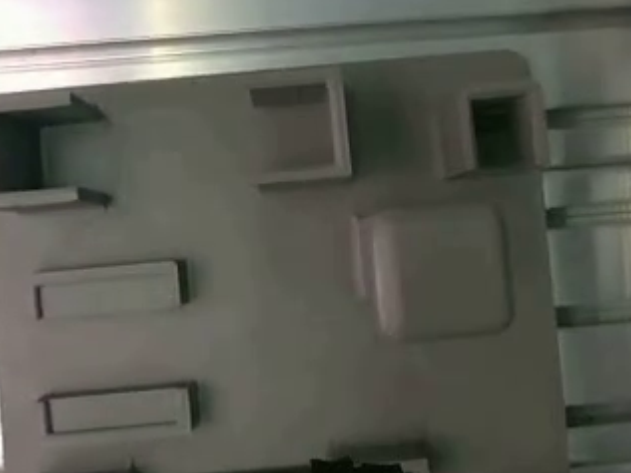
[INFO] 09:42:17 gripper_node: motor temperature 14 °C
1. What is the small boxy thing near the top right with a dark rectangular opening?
It is a hollow, square-sided socket or holder.
2. Range to the spot at [622, 448]? Reply in plain English.
The distance between the lens and the spot at [622, 448] is 32.0 centimeters.
3. Say the depth of the spot at [542, 436]. Reply in plain English.
The spot at [542, 436] lies at roughly 31.3 centimeters from the camera.
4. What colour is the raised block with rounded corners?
Grey
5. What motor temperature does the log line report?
The log line reports a motor temperature of 14 °C.
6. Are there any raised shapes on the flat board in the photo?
Yes, several
7. How far back from the lens is the grey plate located at [272, 306]? Reply in plain English.
The grey plate located at [272, 306] appears at a camera distance of 30.7 centimeters.
8. In the actual world, the grey plate located at [272, 306] is how far from the spot at [402, 138]? Reply in plain English.
The straight-line distance between the grey plate located at [272, 306] and the spot at [402, 138] is 8.2 centimeters.
